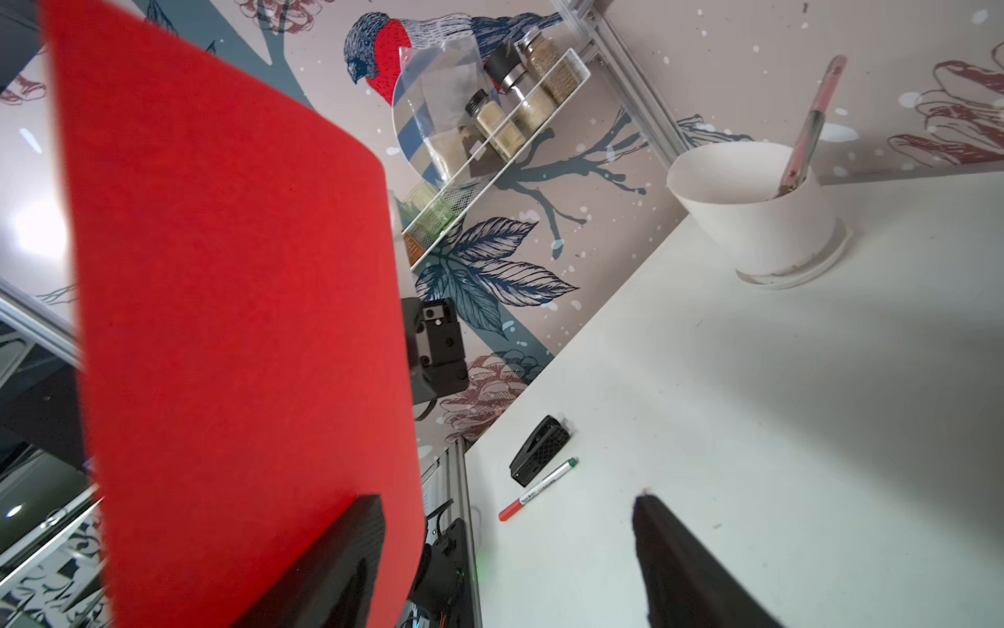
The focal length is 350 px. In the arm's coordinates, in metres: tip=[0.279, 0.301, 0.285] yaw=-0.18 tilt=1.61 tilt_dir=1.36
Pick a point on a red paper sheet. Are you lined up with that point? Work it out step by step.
Red paper sheet: pixel (266, 321)
Going straight down, the gripper lands at: (506, 511)
Gap right in the image ≈ -0.004 m
Gap up in the image ≈ -0.001 m
Image right, in the arm's axes = (cos(yaw), sin(yaw)) = (cos(-0.18), sin(-0.18)) = (0.984, -0.179)
Image up, in the arm's axes = (-sin(yaw), cos(yaw)) = (0.179, 0.984)
Move = gap right · image right + gap up · image up = -0.004 · (0.984, -0.179) + (-0.001) · (0.179, 0.984) = (-0.004, 0.000) m
New position = tip + move = (0.279, 0.301) + (-0.004, 0.000) = (0.275, 0.301) m
Length of the move = √((-0.004)² + 0.000²) = 0.004 m
Lined up (within 0.02 m)? 0.004 < 0.02, so yes
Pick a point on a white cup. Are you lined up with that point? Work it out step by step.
White cup: pixel (782, 236)
Going straight down, the gripper lands at: (506, 511)
Gap right in the image ≈ 0.229 m
Gap up in the image ≈ 0.324 m
Image right, in the arm's axes = (cos(yaw), sin(yaw)) = (cos(-0.18), sin(-0.18)) = (0.984, -0.179)
Image up, in the arm's axes = (-sin(yaw), cos(yaw)) = (0.179, 0.984)
Move = gap right · image right + gap up · image up = 0.229 · (0.984, -0.179) + 0.324 · (0.179, 0.984) = (0.283, 0.278) m
New position = tip + move = (0.279, 0.301) + (0.283, 0.278) = (0.562, 0.579) m
Length of the move = √(0.283² + 0.278²) = 0.397 m
Lined up (within 0.02 m)? 0.397 ≥ 0.02, so no
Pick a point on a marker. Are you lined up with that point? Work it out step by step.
Marker: pixel (562, 469)
Going straight down, the gripper lands at: (506, 511)
Gap right in the image ≈ -0.139 m (measured parallel to the ground, though from here the point appears right of the landing spot)
Gap up in the image ≈ 0.302 m
Image right, in the arm's axes = (cos(yaw), sin(yaw)) = (cos(-0.18), sin(-0.18)) = (0.984, -0.179)
Image up, in the arm's axes = (-sin(yaw), cos(yaw)) = (0.179, 0.984)
Move = gap right · image right + gap up · image up = -0.139 · (0.984, -0.179) + 0.302 · (0.179, 0.984) = (-0.083, 0.322) m
New position = tip + move = (0.279, 0.301) + (-0.083, 0.322) = (0.196, 0.623) m
Length of the move = √((-0.083)² + 0.322²) = 0.333 m
Lined up (within 0.02 m)? 0.333 ≥ 0.02, so no
